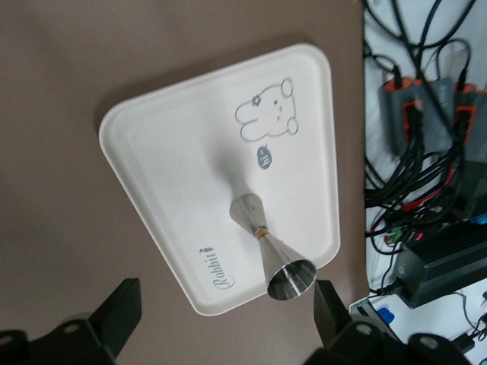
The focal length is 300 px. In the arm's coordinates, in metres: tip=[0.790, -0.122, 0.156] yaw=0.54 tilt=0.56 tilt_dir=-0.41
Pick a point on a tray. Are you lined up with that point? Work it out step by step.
Tray: at (168, 152)
Where the gripper would land: (180, 173)
Error right in the image ≈ -0.008 m
Error up in the image ≈ 0.024 m
Image right, in the arm's axes = (cos(yaw), sin(yaw)) = (cos(0.54), sin(0.54)) = (0.858, 0.514)
Image up, in the arm's axes = (-sin(yaw), cos(yaw)) = (-0.514, 0.858)
Move = error right · image right + error up · image up = -0.008 · (0.858, 0.514) + 0.024 · (-0.514, 0.858) = (-0.019, 0.016) m
Goal = tip + move = (0.790, -0.122) + (-0.019, 0.016) = (0.771, -0.106) m
Distance to move = √((-0.019)² + 0.016²) = 0.025 m
Lined up (within 0.02 m)? 0.025 ≥ 0.02, so no
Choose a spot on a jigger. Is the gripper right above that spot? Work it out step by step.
Jigger: at (270, 251)
Where the gripper would land: (180, 173)
Error right in the image ≈ 0.058 m
Error up in the image ≈ -0.047 m
Image right, in the arm's axes = (cos(yaw), sin(yaw)) = (cos(0.54), sin(0.54)) = (0.858, 0.514)
Image up, in the arm's axes = (-sin(yaw), cos(yaw)) = (-0.514, 0.858)
Move = error right · image right + error up · image up = 0.058 · (0.858, 0.514) + (-0.047) · (-0.514, 0.858) = (0.074, -0.011) m
Goal = tip + move = (0.790, -0.122) + (0.074, -0.011) = (0.864, -0.133) m
Distance to move = √(0.074² + (-0.011)²) = 0.075 m
Lined up (within 0.02 m)? 0.075 ≥ 0.02, so no
